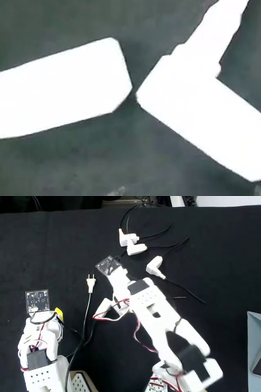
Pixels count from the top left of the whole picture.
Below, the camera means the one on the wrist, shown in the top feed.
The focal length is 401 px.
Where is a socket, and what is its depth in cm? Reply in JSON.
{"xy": [45, 98], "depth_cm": 12.5}
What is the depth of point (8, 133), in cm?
13.2
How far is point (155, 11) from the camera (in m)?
0.145
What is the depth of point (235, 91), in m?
0.152
